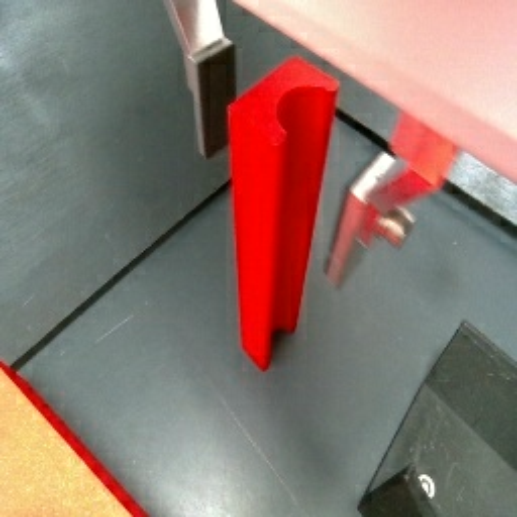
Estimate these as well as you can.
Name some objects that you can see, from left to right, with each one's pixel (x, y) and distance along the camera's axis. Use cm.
orange board: [45, 469], 15.2 cm
red plastic block: [279, 128], 11.0 cm

